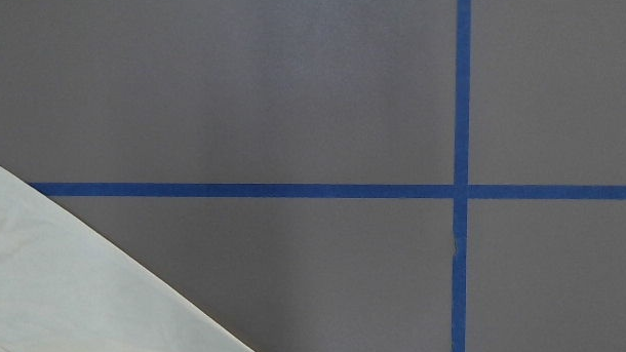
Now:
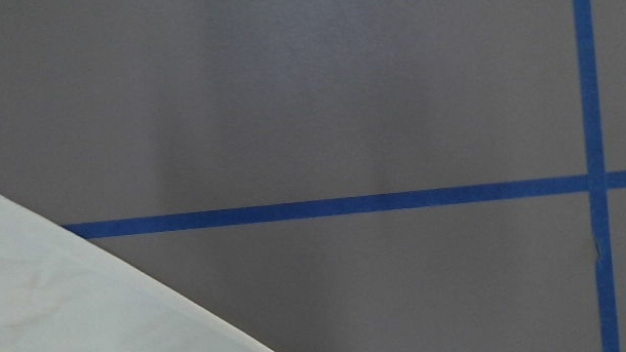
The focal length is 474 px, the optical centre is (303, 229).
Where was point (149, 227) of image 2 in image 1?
[99, 191]
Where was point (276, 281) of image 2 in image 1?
[198, 246]
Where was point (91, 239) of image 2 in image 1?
[51, 196]
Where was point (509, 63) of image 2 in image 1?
[402, 88]
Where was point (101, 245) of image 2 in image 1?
[58, 202]
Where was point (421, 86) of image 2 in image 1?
[329, 100]
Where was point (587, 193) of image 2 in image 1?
[452, 200]
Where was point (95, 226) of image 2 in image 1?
[55, 186]
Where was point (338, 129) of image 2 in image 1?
[259, 128]
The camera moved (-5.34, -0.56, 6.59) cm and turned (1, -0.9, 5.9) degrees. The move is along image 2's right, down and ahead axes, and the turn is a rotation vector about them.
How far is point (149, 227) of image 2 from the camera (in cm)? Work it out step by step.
Same point in image 1: (99, 191)
Lens distortion: small
Without the rotation = (99, 191) rotated by (-1, 0.9, -5.9) degrees = (106, 220)
Disparity in x = 106 - 149 = -43 px
Pixels from centre = 106 - 303 = -197 px
Depth = (focal length × move right - pixels from centre × move ahead) / disparity = (474 × (-5.34) - (-197) × 6.59) / (-43) = (-2531.16 - (-1298.23)) / (-43) = -1232.93 / (-43) = 28.7 cm
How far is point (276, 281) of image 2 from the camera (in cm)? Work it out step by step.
Same point in image 1: (198, 246)
Lens distortion: small
Without the rotation = (198, 246) rotated by (-1, 0.9, -5.9) degrees = (208, 265)
Disparity in x = 208 - 276 = -68 px
Pixels from centre = 208 - 303 = -95 px
Depth = (focal length × move right - pixels from centre × move ahead) / disparity = (474 × (-5.34) - (-95) × 6.59) / (-68) = (-2531.16 - (-626.05)) / (-68) = -1905.11 / (-68) = 28.0 cm
